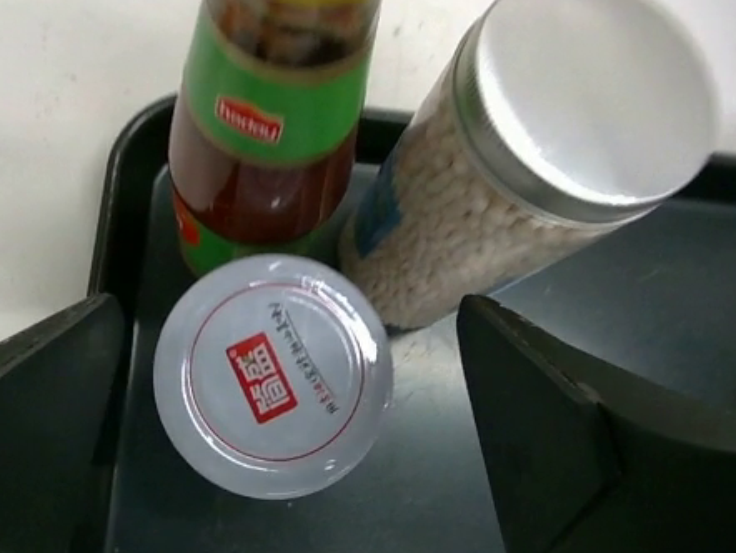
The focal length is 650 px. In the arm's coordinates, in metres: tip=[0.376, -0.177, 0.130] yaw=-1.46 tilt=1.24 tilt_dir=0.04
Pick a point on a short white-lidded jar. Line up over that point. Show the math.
Short white-lidded jar: pixel (272, 375)
Going straight down, the gripper lands at: (274, 328)
Gap right in the image ≈ 0.000 m
Gap up in the image ≈ -0.012 m
Image right, in the arm's axes = (cos(yaw), sin(yaw)) = (cos(-1.46), sin(-1.46)) = (0.111, -0.994)
Image up, in the arm's axes = (-sin(yaw), cos(yaw)) = (0.994, 0.111)
Move = gap right · image right + gap up · image up = 0.000 · (0.111, -0.994) + (-0.012) · (0.994, 0.111) = (-0.012, -0.001) m
New position = tip + move = (0.376, -0.177) + (-0.012, -0.001) = (0.364, -0.178) m
Length of the move = √((-0.012)² + (-0.001)²) = 0.012 m
Already lined up (within 0.02 m)? 0.012 < 0.02, so yes
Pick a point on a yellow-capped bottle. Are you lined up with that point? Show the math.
Yellow-capped bottle: pixel (287, 47)
Going straight down, the gripper lands at: (274, 328)
Gap right in the image ≈ -0.008 m
Gap up in the image ≈ 0.034 m
Image right, in the arm's axes = (cos(yaw), sin(yaw)) = (cos(-1.46), sin(-1.46)) = (0.111, -0.994)
Image up, in the arm's axes = (-sin(yaw), cos(yaw)) = (0.994, 0.111)
Move = gap right · image right + gap up · image up = -0.008 · (0.111, -0.994) + 0.034 · (0.994, 0.111) = (0.033, 0.012) m
New position = tip + move = (0.376, -0.177) + (0.033, 0.012) = (0.409, -0.165) m
Length of the move = √(0.033² + 0.012²) = 0.035 m
Lined up (within 0.02 m)? 0.035 ≥ 0.02, so no
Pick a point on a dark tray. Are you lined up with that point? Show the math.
Dark tray: pixel (720, 297)
Going straight down, the gripper lands at: (274, 328)
Gap right in the image ≈ 0.221 m
Gap up in the image ≈ 0.042 m
Image right, in the arm's axes = (cos(yaw), sin(yaw)) = (cos(-1.46), sin(-1.46)) = (0.111, -0.994)
Image up, in the arm's axes = (-sin(yaw), cos(yaw)) = (0.994, 0.111)
Move = gap right · image right + gap up · image up = 0.221 · (0.111, -0.994) + 0.042 · (0.994, 0.111) = (0.066, -0.215) m
New position = tip + move = (0.376, -0.177) + (0.066, -0.215) = (0.442, -0.392) m
Length of the move = √(0.066² + (-0.215)²) = 0.225 m
Lined up (within 0.02 m)? 0.225 ≥ 0.02, so no
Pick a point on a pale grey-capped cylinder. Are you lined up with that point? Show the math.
Pale grey-capped cylinder: pixel (553, 147)
Going straight down, the gripper lands at: (274, 328)
Gap right in the image ≈ 0.049 m
Gap up in the image ≈ 0.029 m
Image right, in the arm's axes = (cos(yaw), sin(yaw)) = (cos(-1.46), sin(-1.46)) = (0.111, -0.994)
Image up, in the arm's axes = (-sin(yaw), cos(yaw)) = (0.994, 0.111)
Move = gap right · image right + gap up · image up = 0.049 · (0.111, -0.994) + 0.029 · (0.994, 0.111) = (0.034, -0.045) m
New position = tip + move = (0.376, -0.177) + (0.034, -0.045) = (0.410, -0.222) m
Length of the move = √(0.034² + (-0.045)²) = 0.056 m
Lined up (within 0.02 m)? 0.056 ≥ 0.02, so no
